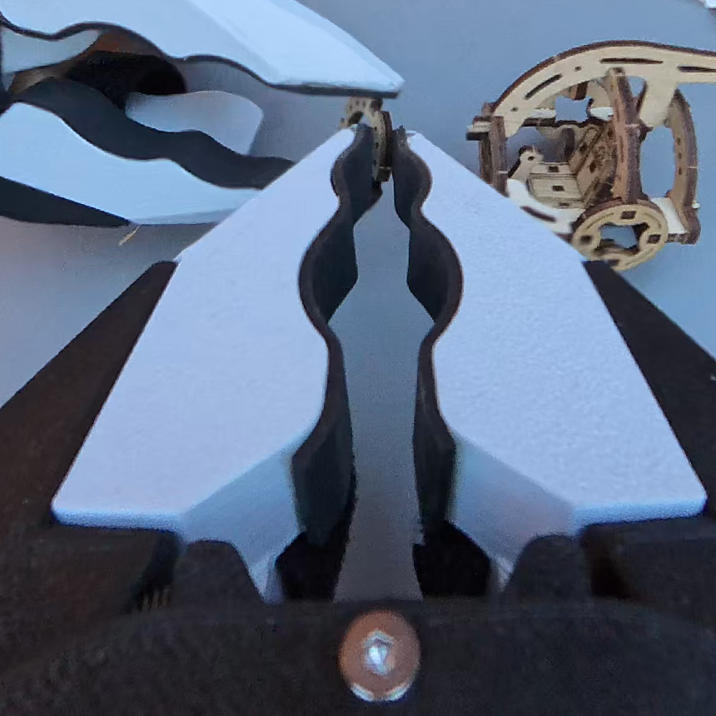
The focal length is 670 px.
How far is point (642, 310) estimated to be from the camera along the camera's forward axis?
86 millimetres

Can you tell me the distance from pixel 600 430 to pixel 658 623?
0.070ft

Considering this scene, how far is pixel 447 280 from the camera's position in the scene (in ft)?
0.31

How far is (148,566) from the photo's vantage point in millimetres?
67

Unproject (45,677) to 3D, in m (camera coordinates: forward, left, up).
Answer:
(0.058, 0.022, -0.022)

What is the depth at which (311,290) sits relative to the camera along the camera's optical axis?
0.09 meters

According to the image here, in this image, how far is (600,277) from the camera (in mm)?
91

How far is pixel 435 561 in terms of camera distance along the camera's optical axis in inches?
6.54

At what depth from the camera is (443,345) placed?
3.30 inches

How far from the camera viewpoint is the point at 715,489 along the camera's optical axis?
0.227 feet

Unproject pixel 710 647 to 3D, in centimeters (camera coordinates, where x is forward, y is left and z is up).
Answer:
(5.6, -2.7, -2.1)

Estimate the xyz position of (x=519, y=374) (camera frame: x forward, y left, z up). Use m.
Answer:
(0.080, -0.019, -0.001)

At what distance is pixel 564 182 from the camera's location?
15.7cm
